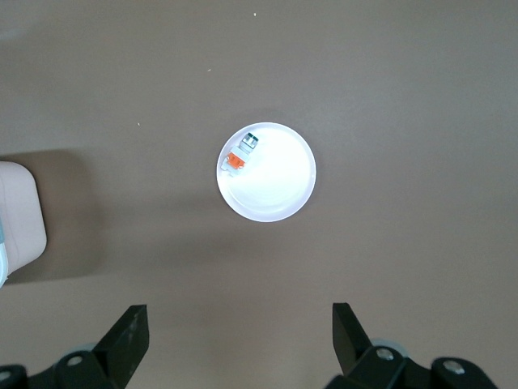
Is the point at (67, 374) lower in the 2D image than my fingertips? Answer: Yes.
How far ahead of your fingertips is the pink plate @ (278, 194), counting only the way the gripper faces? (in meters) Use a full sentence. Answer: Moving straight along its axis, the tool tip reaches the level of the pink plate after 0.44 m.
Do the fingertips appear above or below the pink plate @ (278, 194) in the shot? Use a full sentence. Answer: The fingertips appear below the pink plate @ (278, 194) in the shot.
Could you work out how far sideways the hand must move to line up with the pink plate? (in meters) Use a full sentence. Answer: The lateral shift required before the jaws line up with the pink plate is 0.05 m to the right.
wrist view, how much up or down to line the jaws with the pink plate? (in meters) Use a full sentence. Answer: In the gripper's frame, the pink plate sits relative to its pointing line, up or down, at 0.01 m up.
